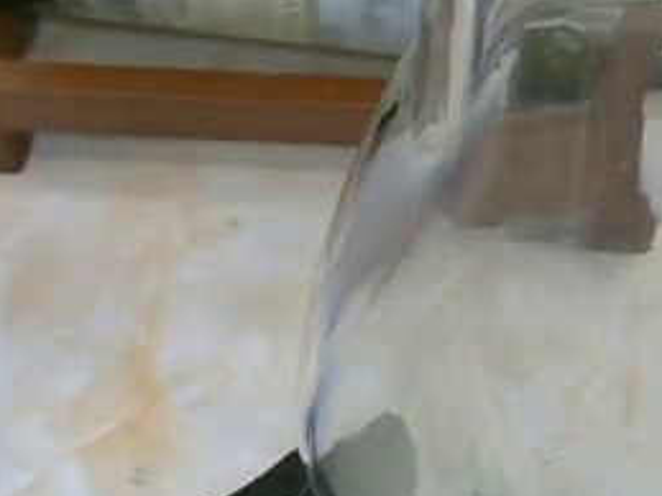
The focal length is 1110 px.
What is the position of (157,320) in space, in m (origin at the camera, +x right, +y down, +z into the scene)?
(-0.051, 0.023, 0.366)

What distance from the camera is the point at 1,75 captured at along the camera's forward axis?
0.368 metres

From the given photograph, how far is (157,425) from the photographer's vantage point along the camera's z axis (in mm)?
348

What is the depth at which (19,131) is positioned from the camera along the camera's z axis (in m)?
0.395

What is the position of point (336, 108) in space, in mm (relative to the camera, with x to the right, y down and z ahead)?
(3, -43, 354)

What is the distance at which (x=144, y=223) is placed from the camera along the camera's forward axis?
0.385m

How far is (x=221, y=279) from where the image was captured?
37.0cm

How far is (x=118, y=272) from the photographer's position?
14.83 inches

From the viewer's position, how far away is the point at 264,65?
0.376 metres

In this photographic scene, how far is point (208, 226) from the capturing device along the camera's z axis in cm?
38.1

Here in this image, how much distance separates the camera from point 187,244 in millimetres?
379

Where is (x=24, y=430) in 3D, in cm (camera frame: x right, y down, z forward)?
(-8.6, 5.4, 35.3)
